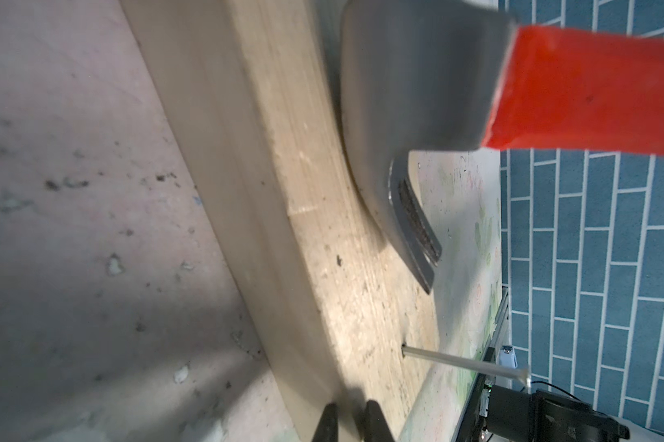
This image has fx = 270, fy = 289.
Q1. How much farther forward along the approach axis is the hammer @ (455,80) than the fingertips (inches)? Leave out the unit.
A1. 0.6

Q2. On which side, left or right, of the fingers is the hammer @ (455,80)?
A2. right

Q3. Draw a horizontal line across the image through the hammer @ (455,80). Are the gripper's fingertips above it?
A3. no

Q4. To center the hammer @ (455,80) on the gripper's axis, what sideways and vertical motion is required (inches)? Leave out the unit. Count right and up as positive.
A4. (1.0, 3.7)

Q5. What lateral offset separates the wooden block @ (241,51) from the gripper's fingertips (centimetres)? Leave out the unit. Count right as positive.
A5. -2.3

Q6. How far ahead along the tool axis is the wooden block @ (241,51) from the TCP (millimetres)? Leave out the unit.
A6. 6

